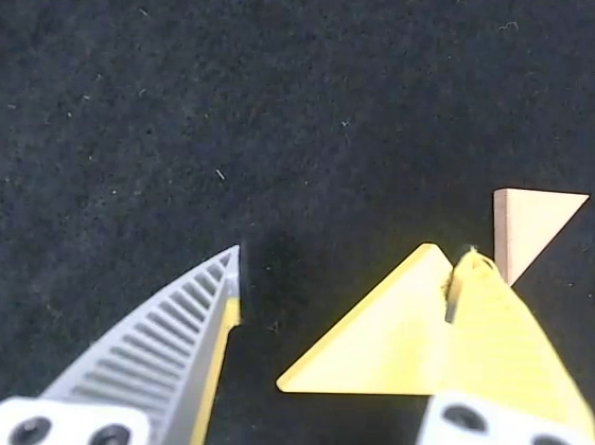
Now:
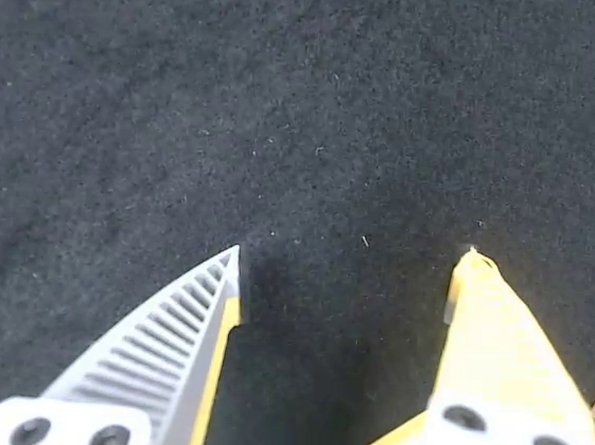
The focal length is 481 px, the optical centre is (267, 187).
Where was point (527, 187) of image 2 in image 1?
[388, 74]
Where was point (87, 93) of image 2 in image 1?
out of view
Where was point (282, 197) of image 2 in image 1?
[118, 152]
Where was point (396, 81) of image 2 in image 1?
[213, 0]
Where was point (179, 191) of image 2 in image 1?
[0, 175]
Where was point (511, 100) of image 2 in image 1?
out of view
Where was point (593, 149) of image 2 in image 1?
[452, 17]
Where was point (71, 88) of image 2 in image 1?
out of view
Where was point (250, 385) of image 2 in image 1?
hidden
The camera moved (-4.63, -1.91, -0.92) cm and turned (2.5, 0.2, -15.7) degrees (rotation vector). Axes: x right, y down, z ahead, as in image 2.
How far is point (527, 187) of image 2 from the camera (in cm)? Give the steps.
Same point in image 1: (388, 74)
Lens distortion: small
With the camera's turn undone = (388, 74) rotated by (-2.5, -0.2, 15.7) degrees = (408, 132)
Parallax in x = 408 − 527 = -119 px
Pixels from centre = 408 − 267 = 141 px
Depth = (focal length × move right − pixels from centre × move ahead) ÷ parallax = (481 × (-4.63) − 141 × (-0.92)) ÷ (-119) = (-2227.03 − (-129.72)) ÷ (-119) = -2097.31 ÷ (-119) = 17.6 cm
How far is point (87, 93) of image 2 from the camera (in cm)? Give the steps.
Same point in image 1: out of view, so can't triangulate
Depth by eye ≈ 14.2 cm
